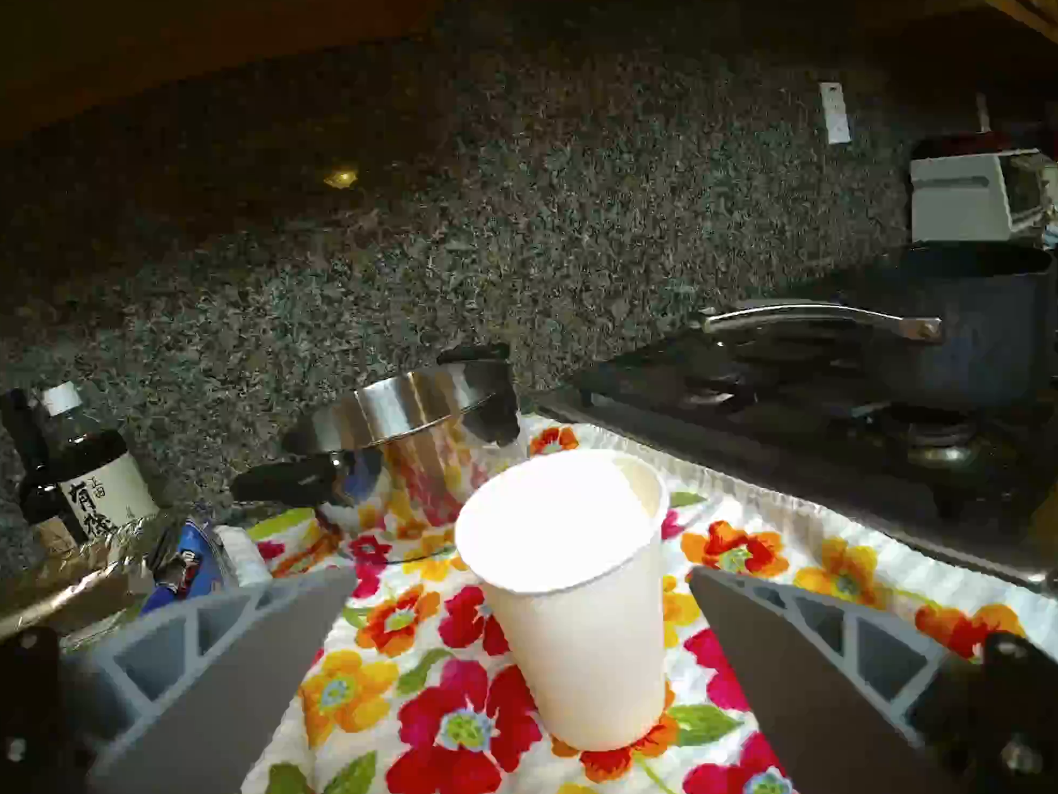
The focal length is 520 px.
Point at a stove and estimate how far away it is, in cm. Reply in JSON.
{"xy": [781, 408], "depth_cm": 43.5}
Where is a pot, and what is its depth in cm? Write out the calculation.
Position in the image: (394, 459)
Opposite edges: (286, 504), (520, 433)
Size in pixels = sqrt((520 - 286)^2 + (504 - 433)^2) = 245 px
Real size: about 17.0 cm
Depth = focal length * real size / size in pixels = 520 * 17.0 / 245 = 36.1 cm
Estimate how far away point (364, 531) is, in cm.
36.1
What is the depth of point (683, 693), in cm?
22.9
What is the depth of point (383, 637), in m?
0.311
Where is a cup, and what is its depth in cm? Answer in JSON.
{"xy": [581, 622], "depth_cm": 17.2}
